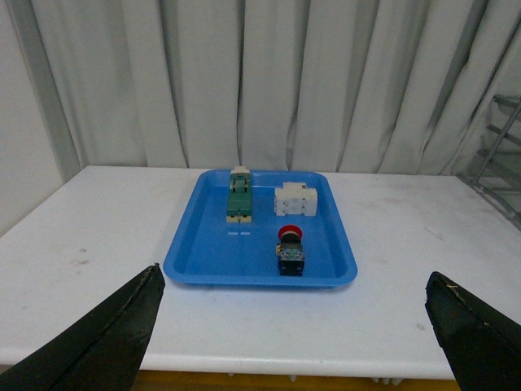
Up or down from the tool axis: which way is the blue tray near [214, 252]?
down
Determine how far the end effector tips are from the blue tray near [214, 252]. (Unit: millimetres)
419mm
